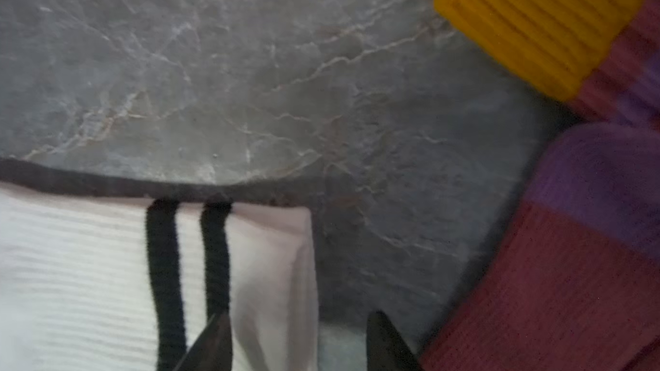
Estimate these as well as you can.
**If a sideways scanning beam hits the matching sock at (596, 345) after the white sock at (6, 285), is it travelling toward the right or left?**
right

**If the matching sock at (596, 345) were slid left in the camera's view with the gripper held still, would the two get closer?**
yes

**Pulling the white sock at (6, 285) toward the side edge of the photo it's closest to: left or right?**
left

